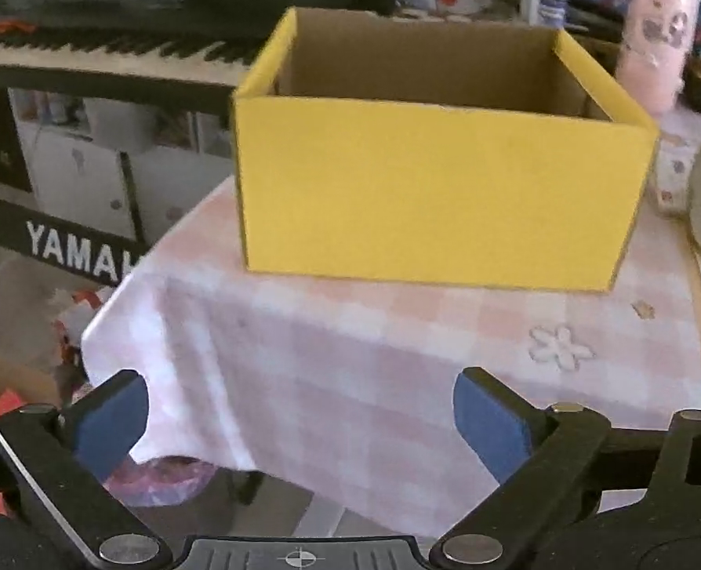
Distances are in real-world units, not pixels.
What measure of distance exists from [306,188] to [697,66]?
23.96 inches

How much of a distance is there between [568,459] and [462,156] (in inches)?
9.38

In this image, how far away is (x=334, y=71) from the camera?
0.478m

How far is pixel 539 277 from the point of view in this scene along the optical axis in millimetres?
351

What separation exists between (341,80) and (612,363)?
322mm

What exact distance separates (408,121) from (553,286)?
0.146m

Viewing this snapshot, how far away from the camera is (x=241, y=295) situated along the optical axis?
34.7cm

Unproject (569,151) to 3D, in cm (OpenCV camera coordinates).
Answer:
(11.9, -6.9, 29.4)

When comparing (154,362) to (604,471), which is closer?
(604,471)

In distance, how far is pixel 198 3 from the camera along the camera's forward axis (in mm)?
747

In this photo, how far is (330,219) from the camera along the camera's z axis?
33.2 cm

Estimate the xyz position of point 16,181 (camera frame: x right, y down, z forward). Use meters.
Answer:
(-1.114, -0.331, 1.708)

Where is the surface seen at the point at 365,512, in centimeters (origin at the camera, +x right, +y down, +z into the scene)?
(1.4, 18.3, 44.8)

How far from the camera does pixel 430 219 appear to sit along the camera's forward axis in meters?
0.328

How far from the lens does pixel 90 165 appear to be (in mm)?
1224

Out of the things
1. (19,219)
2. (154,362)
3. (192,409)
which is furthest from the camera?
(19,219)

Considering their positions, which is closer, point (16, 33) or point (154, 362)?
point (154, 362)

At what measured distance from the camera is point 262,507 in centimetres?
99.6

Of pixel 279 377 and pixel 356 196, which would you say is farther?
pixel 279 377

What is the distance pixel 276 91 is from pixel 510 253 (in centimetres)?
18.9

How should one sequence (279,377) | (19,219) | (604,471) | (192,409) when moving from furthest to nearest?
(19,219) → (192,409) → (279,377) → (604,471)

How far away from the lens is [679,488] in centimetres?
7.0
